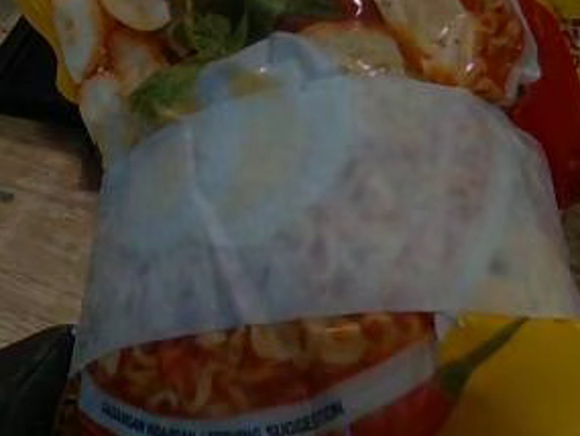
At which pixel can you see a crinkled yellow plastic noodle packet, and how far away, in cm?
[322,306], 7.0 cm

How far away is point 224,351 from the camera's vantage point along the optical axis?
0.071 m

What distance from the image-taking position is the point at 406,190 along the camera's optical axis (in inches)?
2.99

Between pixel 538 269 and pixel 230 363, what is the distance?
0.029 meters

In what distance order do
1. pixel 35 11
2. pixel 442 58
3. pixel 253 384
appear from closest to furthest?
pixel 253 384, pixel 442 58, pixel 35 11

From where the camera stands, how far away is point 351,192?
75 millimetres

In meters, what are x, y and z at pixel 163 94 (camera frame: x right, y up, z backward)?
(-0.014, 0.013, -0.090)

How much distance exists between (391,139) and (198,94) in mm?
21

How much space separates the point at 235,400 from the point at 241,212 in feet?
0.055

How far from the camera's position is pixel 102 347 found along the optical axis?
0.254 feet

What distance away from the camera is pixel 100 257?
8.6cm

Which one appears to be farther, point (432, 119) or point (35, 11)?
point (35, 11)

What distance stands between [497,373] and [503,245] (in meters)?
0.013

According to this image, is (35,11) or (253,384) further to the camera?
(35,11)

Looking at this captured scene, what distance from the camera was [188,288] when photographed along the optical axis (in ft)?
0.243

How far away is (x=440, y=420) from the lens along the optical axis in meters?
0.068

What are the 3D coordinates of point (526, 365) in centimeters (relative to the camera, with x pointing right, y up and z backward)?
(2.0, -1.2, -7.0)

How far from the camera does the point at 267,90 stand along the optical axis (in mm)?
83
